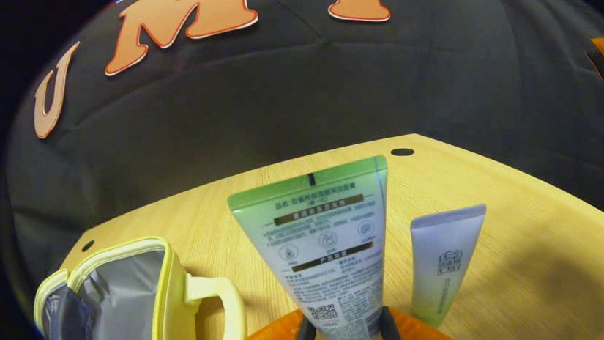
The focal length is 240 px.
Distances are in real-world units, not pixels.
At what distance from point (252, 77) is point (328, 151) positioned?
0.289 metres

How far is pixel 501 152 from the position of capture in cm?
65.9

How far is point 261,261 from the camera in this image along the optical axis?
0.268 metres

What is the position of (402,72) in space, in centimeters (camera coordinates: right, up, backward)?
(24.6, 30.9, -54.0)

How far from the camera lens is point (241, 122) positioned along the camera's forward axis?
1.773 ft

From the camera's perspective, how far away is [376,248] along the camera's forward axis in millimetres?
79

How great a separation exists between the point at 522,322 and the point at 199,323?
0.318m

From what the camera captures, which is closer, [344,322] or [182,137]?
[344,322]

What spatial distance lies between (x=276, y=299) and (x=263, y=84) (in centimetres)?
48.1

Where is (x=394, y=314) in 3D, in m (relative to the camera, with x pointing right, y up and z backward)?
(0.051, -0.095, -0.103)

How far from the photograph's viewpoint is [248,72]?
0.487 m

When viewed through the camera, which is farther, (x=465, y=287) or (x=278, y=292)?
(x=278, y=292)

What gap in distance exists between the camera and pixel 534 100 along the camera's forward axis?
47.9cm

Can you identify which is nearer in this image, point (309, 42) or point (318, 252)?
point (318, 252)

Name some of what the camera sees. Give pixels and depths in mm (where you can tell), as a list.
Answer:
- smaller pale grey-green tube (446, 264)
- wooden table (540, 264): 131 mm
- small yellow suitcase (123, 308)
- green-and-white tube (328, 250): 74 mm

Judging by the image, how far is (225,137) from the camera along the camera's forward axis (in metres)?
0.550

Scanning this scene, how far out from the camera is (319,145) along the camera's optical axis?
60.8 centimetres

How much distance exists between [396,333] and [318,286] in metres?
0.055
